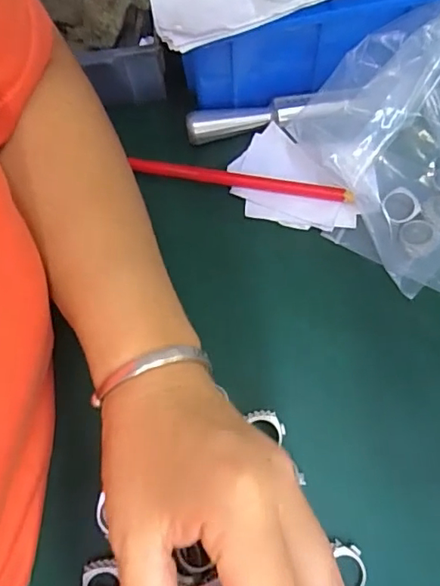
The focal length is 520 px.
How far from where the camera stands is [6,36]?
0.218 metres

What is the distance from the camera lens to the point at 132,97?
0.364 m

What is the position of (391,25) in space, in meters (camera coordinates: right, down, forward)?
(0.106, -0.165, 0.312)

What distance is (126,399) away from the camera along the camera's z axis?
207 mm

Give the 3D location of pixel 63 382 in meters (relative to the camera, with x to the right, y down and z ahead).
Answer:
(-0.084, 0.048, 0.282)

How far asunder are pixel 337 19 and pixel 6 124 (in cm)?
19.4

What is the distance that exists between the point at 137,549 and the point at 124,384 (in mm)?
60

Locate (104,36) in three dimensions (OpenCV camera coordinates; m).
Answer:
(-0.078, -0.173, 0.348)

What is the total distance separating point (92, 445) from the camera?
285 millimetres

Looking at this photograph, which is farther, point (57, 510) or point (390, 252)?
point (390, 252)

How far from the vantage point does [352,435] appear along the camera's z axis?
29.4 centimetres

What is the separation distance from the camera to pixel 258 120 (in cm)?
34.6

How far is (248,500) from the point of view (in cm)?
17.2

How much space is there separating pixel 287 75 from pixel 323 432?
0.780 feet

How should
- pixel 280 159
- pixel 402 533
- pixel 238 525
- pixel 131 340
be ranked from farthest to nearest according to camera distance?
pixel 280 159, pixel 402 533, pixel 131 340, pixel 238 525

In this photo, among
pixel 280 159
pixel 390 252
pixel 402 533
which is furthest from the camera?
pixel 280 159

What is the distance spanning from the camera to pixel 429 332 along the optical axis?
1.004ft

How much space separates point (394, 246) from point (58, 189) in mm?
202

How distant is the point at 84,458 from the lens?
28.6 cm

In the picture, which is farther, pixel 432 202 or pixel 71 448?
pixel 432 202

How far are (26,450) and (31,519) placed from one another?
4.1 centimetres

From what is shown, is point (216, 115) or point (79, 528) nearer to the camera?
point (79, 528)

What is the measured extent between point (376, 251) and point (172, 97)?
0.600 ft
